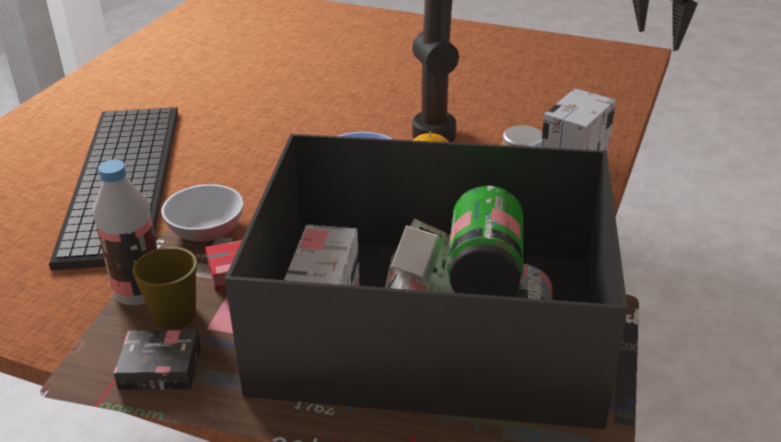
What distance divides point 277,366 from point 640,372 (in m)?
1.311

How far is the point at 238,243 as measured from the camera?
1.181 m

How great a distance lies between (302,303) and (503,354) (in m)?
0.212

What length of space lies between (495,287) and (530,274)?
7.6cm

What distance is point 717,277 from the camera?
91.59 inches

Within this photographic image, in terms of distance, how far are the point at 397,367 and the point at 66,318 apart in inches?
17.68

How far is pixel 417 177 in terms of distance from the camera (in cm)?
114.3

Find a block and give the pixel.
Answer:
(417, 253)

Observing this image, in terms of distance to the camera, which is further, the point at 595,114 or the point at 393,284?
the point at 595,114

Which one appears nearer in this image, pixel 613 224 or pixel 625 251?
pixel 613 224

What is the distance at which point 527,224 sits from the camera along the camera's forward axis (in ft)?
3.814

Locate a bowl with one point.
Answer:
(203, 212)

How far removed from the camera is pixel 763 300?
7.374 feet

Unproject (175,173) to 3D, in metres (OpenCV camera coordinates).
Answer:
(-0.338, -0.074, 1.384)

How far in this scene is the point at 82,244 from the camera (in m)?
1.203

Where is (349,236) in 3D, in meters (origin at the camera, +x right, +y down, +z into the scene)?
(-0.050, 0.018, 1.071)

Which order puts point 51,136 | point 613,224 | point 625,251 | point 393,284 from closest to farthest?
point 613,224
point 393,284
point 51,136
point 625,251

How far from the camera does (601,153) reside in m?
1.088

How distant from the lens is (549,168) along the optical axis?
1.110m
